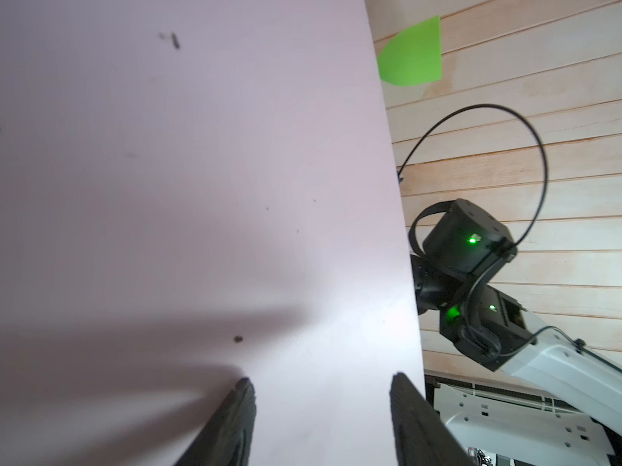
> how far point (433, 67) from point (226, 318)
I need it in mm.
476 mm.
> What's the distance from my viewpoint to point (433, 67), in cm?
41.1 cm.
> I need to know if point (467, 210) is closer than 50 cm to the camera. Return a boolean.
True
